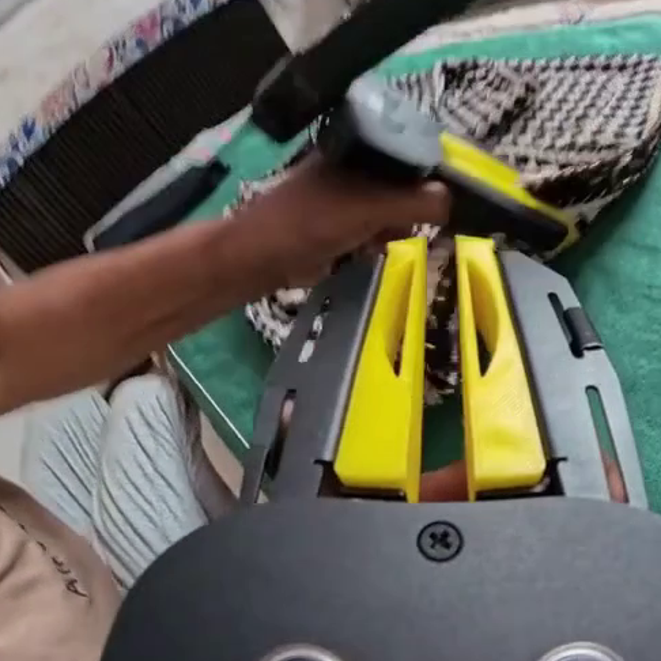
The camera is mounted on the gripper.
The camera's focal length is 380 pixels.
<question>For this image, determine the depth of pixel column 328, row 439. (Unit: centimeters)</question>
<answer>7.4 cm.</answer>
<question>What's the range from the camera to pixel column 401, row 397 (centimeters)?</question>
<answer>7.6 cm.</answer>
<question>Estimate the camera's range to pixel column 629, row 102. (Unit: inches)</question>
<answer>10.0 in.</answer>
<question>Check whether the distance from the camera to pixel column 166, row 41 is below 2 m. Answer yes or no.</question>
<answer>Yes.</answer>
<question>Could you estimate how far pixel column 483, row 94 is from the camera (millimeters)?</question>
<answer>418 mm.</answer>
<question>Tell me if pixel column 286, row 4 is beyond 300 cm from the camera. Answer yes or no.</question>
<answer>No.</answer>
